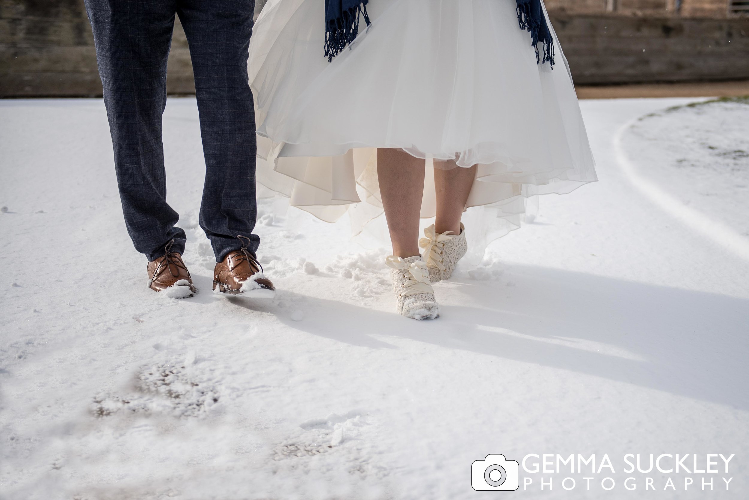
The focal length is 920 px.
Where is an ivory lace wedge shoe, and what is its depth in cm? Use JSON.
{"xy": [412, 288], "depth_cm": 211.4}
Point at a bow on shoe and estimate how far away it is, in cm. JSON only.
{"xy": [415, 274], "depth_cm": 211.7}
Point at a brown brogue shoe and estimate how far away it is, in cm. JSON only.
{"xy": [242, 274], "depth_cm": 209.5}
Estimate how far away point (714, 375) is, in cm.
185.3
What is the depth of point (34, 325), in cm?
196.9
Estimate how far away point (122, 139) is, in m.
2.111
